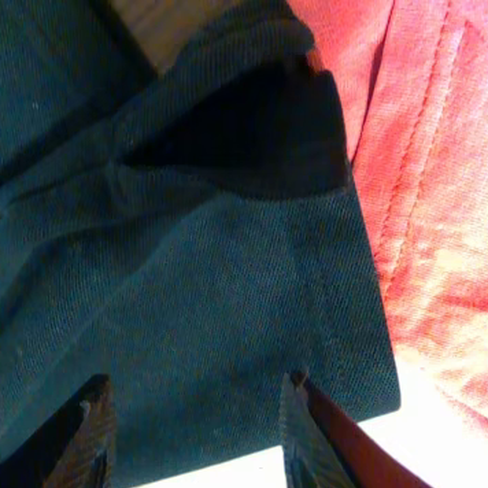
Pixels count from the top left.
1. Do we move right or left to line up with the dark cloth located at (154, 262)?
Left.
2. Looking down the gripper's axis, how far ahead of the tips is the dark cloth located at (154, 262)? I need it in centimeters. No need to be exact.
5 cm.
